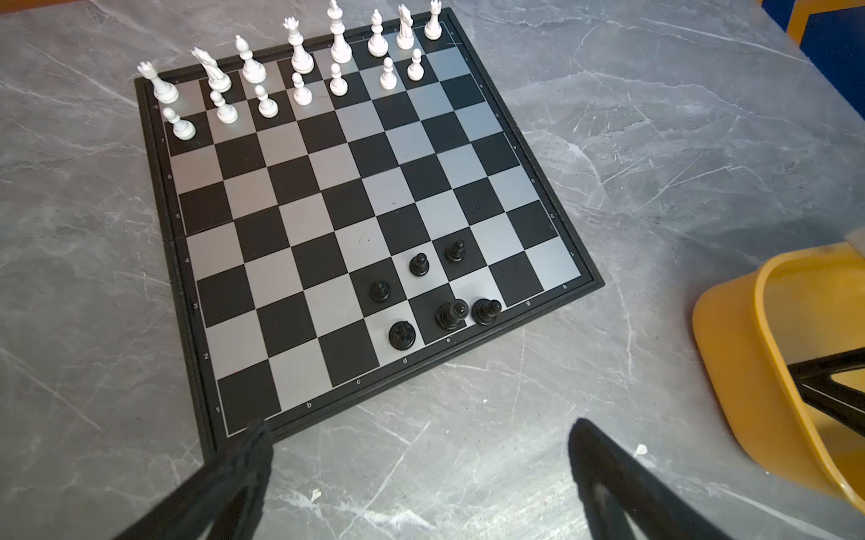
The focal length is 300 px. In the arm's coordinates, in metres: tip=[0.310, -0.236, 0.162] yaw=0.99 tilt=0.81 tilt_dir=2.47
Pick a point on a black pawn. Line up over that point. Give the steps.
Black pawn: at (488, 308)
Where the gripper would land: (400, 404)
Gap right in the image: about 0.059 m
Gap up in the image: about 0.060 m
Image right, in the arm's axes = (cos(yaw), sin(yaw)) = (cos(0.99), sin(0.99)) = (0.549, 0.836)
Image up, in the arm's axes = (-sin(yaw), cos(yaw)) = (-0.836, 0.549)
Move = gap right * image right + gap up * image up = 0.059 * (0.549, 0.836) + 0.060 * (-0.836, 0.549) = (-0.018, 0.082) m
New position = tip + move = (0.310, -0.236) + (-0.018, 0.082) = (0.292, -0.154) m
Distance to move = sqrt((-0.018)^2 + 0.082^2) = 0.084 m
Already lined up (within 0.02 m)? 0.084 >= 0.02, so no
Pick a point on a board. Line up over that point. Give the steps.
Board: at (302, 201)
Where the gripper would land: (400, 404)
Gap right in the image: about -0.085 m
Gap up in the image: about 0.149 m
Image right, in the arm's axes = (cos(yaw), sin(yaw)) = (cos(0.99), sin(0.99)) = (0.549, 0.836)
Image up, in the arm's axes = (-sin(yaw), cos(yaw)) = (-0.836, 0.549)
Move = gap right * image right + gap up * image up = -0.085 * (0.549, 0.836) + 0.149 * (-0.836, 0.549) = (-0.171, 0.011) m
New position = tip + move = (0.310, -0.236) + (-0.171, 0.011) = (0.139, -0.225) m
Distance to move = sqrt((-0.171)^2 + 0.011^2) = 0.171 m
Already lined up (within 0.02 m)? 0.171 >= 0.02, so no
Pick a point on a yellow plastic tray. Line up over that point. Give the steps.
Yellow plastic tray: at (767, 332)
Where the gripper would land: (400, 404)
Gap right in the image: about 0.245 m
Gap up in the image: about 0.042 m
Image right, in the arm's axes = (cos(yaw), sin(yaw)) = (cos(0.99), sin(0.99)) = (0.549, 0.836)
Image up, in the arm's axes = (-sin(yaw), cos(yaw)) = (-0.836, 0.549)
Move = gap right * image right + gap up * image up = 0.245 * (0.549, 0.836) + 0.042 * (-0.836, 0.549) = (0.099, 0.228) m
New position = tip + move = (0.310, -0.236) + (0.099, 0.228) = (0.409, -0.008) m
Distance to move = sqrt(0.099^2 + 0.228^2) = 0.249 m
Already lined up (within 0.02 m)? 0.249 >= 0.02, so no
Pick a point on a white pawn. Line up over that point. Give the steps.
White pawn: at (184, 130)
Where the gripper would land: (400, 404)
Gap right in the image: about -0.184 m
Gap up in the image: about 0.204 m
Image right, in the arm's axes = (cos(yaw), sin(yaw)) = (cos(0.99), sin(0.99)) = (0.549, 0.836)
Image up, in the arm's axes = (-sin(yaw), cos(yaw)) = (-0.836, 0.549)
Move = gap right * image right + gap up * image up = -0.184 * (0.549, 0.836) + 0.204 * (-0.836, 0.549) = (-0.272, -0.042) m
New position = tip + move = (0.310, -0.236) + (-0.272, -0.042) = (0.038, -0.278) m
Distance to move = sqrt((-0.272)^2 + (-0.042)^2) = 0.275 m
Already lined up (within 0.02 m)? 0.275 >= 0.02, so no
